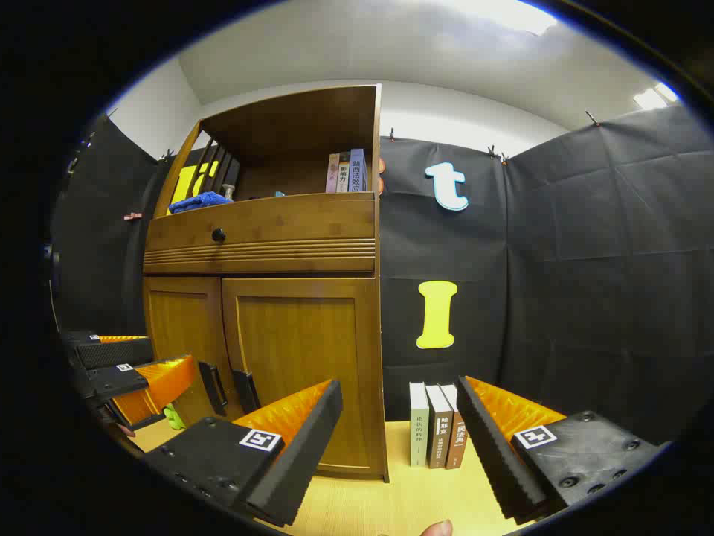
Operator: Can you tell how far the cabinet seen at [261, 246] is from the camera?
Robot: about 39.1 cm
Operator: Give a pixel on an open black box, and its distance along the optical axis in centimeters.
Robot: not in the image
